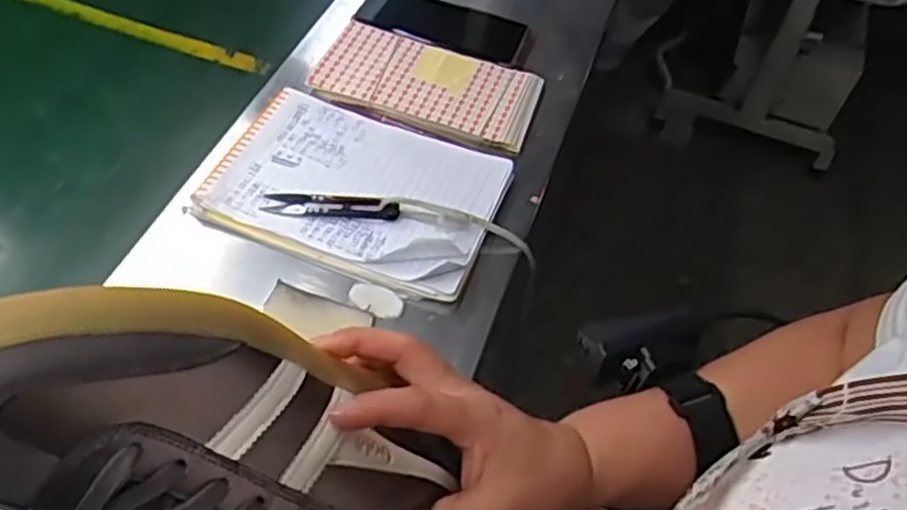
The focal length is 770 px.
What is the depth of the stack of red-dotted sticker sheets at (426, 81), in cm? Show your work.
Edges: (322, 57), (531, 118)
Actual size ≈ 19.7 cm
Apparent size = √((531 - 322)² + (118 - 57)²) = 218 px
Distance from the camera = focal length × actual size / apparent size = 770 × 19.7 / 218 = 69.6 cm
